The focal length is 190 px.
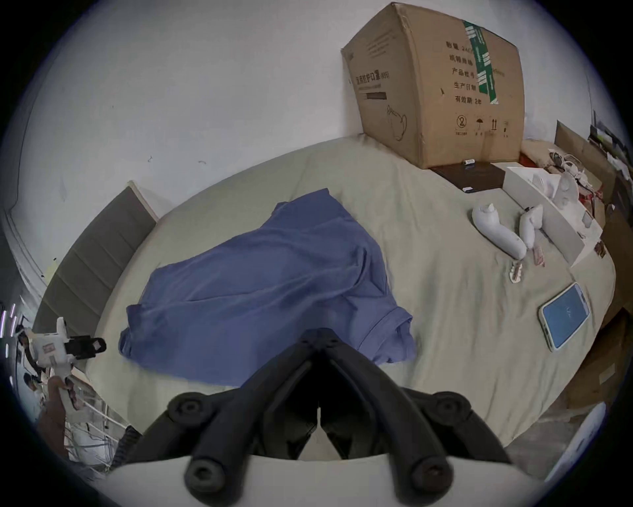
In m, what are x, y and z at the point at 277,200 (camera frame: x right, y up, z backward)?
(-0.110, 0.153, -0.513)

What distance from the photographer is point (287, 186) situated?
0.56m

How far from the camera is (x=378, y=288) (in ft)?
0.78

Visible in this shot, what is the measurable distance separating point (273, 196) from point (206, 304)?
36.5 cm

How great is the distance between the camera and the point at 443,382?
0.14 m

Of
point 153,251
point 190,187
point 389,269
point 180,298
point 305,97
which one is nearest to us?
point 389,269

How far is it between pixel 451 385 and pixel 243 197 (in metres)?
0.71

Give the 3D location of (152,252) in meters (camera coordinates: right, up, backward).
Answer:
(-0.729, 0.007, -0.621)

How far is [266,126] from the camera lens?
2.656 feet

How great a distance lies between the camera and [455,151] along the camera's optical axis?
39.8 centimetres

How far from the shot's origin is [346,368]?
0.07 meters

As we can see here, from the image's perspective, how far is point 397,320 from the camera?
198 millimetres

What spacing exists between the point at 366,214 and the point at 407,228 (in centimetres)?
8.9

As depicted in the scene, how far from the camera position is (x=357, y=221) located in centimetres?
32.6

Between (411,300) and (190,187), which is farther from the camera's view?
(190,187)

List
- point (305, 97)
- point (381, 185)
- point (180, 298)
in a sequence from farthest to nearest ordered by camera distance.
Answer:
point (305, 97) → point (381, 185) → point (180, 298)

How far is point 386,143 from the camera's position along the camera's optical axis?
0.62 meters

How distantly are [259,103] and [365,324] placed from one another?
104.0 centimetres

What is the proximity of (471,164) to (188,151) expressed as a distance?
4.326 ft

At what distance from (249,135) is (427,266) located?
1010 millimetres

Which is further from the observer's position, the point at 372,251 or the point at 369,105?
the point at 369,105

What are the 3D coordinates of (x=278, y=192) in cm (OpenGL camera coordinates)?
(-11.6, 18.7, -54.8)

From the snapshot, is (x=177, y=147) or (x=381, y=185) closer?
(x=381, y=185)
